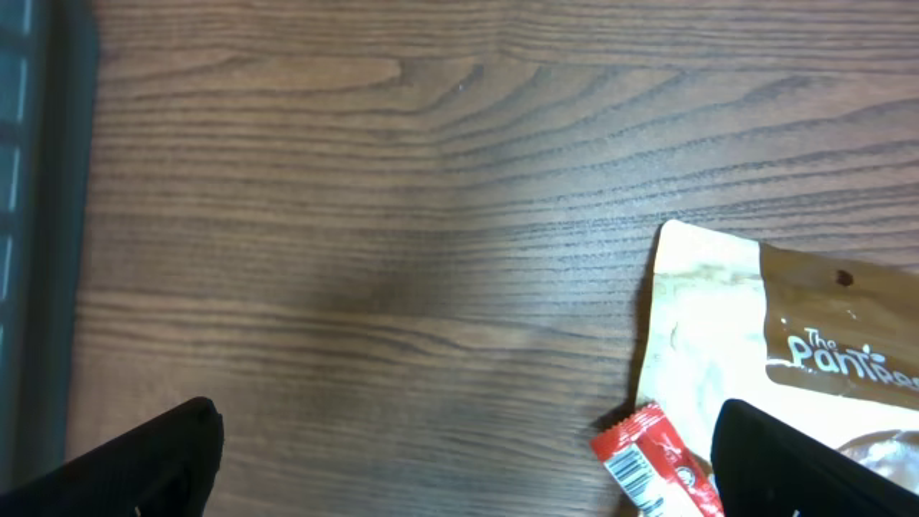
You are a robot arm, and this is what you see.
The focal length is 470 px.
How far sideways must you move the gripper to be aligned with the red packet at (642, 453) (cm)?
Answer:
right 7.6
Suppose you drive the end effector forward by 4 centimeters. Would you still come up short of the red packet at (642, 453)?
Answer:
Yes
